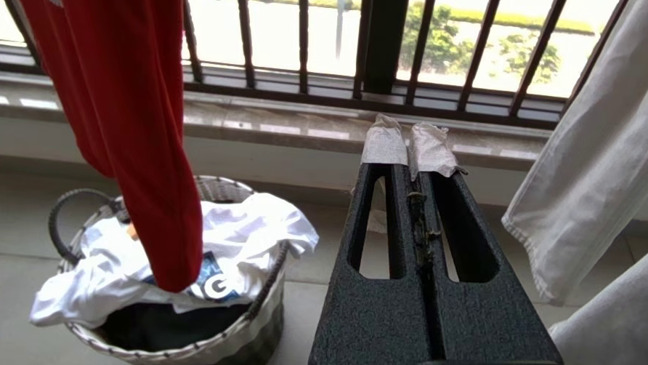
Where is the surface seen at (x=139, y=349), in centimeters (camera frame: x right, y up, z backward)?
(-26.5, -23.8, -70.5)

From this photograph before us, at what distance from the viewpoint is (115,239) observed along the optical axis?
29.74 inches

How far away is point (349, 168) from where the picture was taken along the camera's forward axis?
1.214 meters

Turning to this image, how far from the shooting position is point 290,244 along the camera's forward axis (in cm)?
73.1

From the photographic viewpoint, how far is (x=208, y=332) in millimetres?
686

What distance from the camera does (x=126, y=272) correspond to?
0.722 meters

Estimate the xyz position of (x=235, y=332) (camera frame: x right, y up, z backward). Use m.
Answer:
(-0.121, -0.203, -0.660)

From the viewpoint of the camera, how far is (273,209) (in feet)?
2.477

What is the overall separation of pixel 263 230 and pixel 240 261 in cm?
6.0

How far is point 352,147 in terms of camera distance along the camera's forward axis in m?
1.148

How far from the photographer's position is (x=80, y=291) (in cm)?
70.2

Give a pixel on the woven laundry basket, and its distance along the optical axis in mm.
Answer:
(226,333), 656 mm
